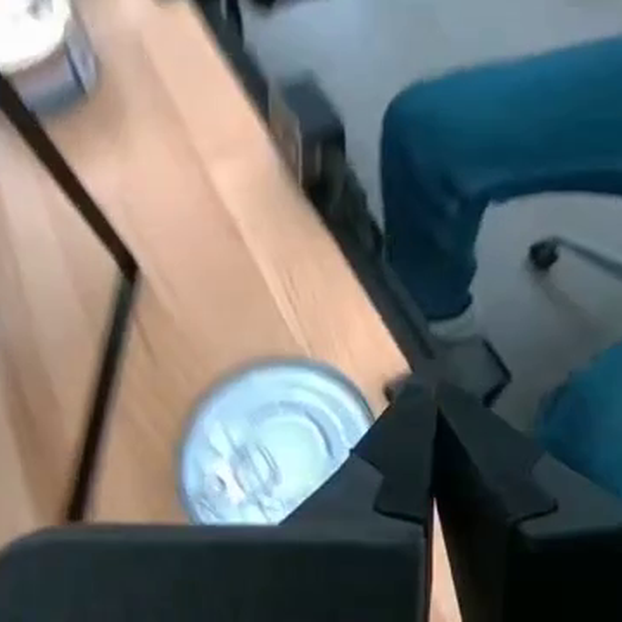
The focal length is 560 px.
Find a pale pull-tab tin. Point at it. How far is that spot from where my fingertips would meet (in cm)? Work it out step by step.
Where the fingertips would meet: at (424, 415), depth ≈ 11.0 cm
Pale pull-tab tin: at (282, 420), depth ≈ 27.8 cm
Ahead = object depth − fingertip depth = 27.8 − 11.0 = 16.8 cm
Right of the fingertips ≈ -5.5 cm
Down from the fingertips ≈ 3.2 cm
Straight-line distance = √(ahead² + right² + down²) = √(16.8² + (-5.5)² + 3.2²) = 18.0 cm
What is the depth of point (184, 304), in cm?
30.8
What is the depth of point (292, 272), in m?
0.32
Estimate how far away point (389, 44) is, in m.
1.35
